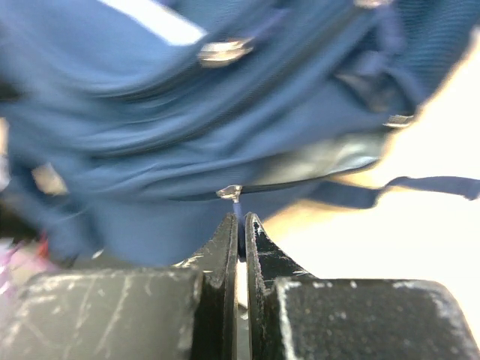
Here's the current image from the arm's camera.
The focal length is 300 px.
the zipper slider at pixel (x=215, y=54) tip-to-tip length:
2.8 cm
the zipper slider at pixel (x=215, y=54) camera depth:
13.8 cm
